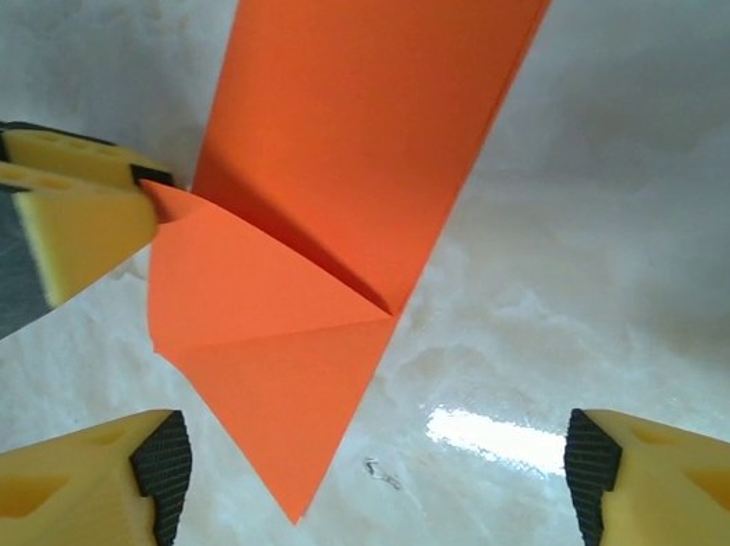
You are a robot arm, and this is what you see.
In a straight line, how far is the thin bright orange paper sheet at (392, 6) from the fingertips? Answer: 10.6 centimetres
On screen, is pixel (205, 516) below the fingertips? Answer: yes
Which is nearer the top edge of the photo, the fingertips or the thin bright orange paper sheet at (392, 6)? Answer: the thin bright orange paper sheet at (392, 6)
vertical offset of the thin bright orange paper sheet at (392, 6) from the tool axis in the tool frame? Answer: up 6.3 centimetres
